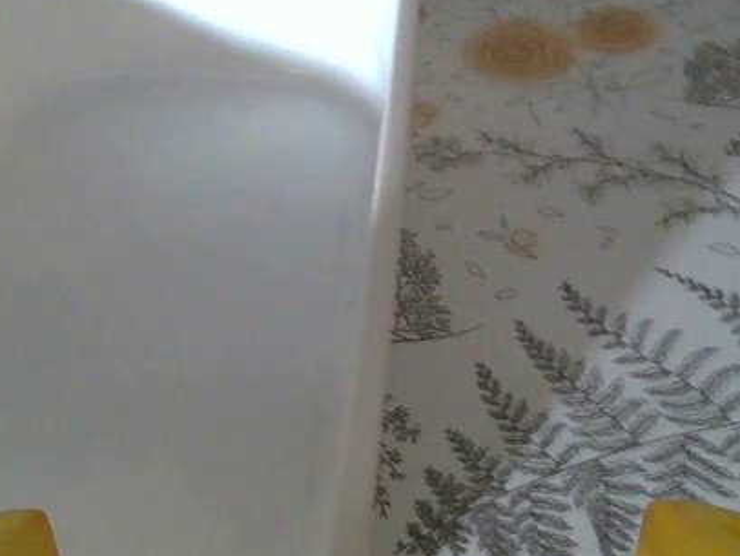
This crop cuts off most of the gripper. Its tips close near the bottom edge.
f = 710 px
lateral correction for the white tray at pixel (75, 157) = Left.
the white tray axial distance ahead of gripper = 16.8 centimeters.
